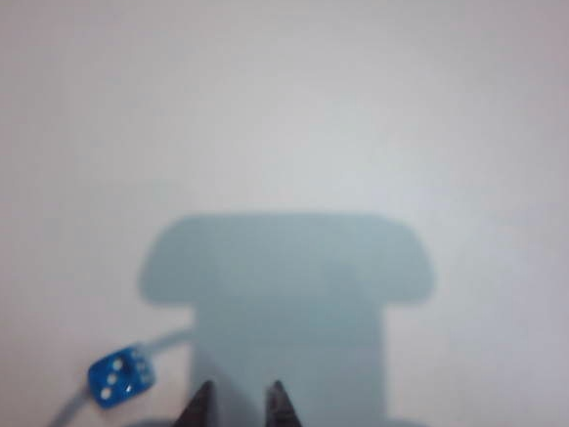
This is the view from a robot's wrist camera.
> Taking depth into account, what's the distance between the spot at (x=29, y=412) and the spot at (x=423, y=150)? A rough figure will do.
5 in.
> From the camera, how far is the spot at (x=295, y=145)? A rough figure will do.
6 in.
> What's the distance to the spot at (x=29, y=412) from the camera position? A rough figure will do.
5 in.
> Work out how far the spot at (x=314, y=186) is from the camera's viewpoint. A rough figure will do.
6 in.
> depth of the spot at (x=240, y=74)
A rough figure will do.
6 in.
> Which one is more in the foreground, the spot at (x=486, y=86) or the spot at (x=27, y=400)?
The spot at (x=27, y=400).
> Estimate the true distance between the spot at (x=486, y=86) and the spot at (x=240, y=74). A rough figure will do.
3 in.
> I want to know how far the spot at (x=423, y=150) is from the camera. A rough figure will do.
6 in.
